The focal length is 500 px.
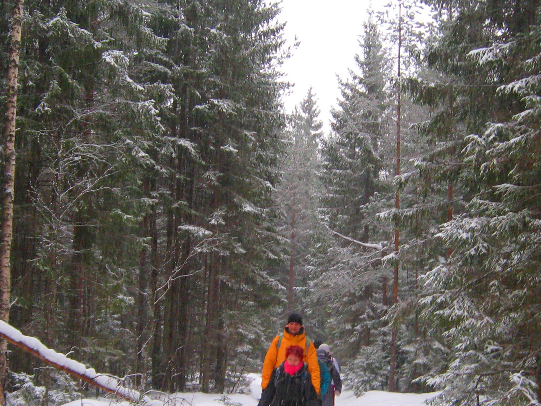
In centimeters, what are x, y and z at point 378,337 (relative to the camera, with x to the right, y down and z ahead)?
(493, 611, 2226)

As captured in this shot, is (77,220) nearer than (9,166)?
No

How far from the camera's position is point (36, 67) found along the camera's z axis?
1230 cm

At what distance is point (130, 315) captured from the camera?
2330cm

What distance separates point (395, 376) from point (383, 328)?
6002 millimetres

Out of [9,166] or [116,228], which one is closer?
[9,166]

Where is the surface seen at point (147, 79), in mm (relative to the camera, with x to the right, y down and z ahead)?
(-3976, -3962, 16693)

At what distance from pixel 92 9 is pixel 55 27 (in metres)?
1.29

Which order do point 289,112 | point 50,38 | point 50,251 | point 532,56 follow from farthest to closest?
point 289,112 > point 50,38 > point 50,251 > point 532,56

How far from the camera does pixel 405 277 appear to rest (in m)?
23.4

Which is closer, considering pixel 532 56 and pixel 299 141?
pixel 532 56

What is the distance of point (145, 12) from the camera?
14.0m

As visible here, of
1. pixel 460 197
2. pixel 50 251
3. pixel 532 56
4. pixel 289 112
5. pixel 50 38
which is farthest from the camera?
pixel 289 112

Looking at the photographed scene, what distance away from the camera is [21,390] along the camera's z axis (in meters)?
8.48

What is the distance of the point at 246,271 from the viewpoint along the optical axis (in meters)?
19.6

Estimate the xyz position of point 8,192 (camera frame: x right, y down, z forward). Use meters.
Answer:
(-5.51, -0.21, 10.72)

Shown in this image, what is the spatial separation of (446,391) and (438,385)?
7.53 ft

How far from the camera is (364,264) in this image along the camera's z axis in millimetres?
20575

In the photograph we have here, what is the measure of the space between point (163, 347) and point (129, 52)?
31.3ft

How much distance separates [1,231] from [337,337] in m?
19.2

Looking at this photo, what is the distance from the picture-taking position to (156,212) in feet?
58.9

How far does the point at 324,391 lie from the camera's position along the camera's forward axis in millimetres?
10287

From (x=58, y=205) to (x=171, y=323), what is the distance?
868 centimetres
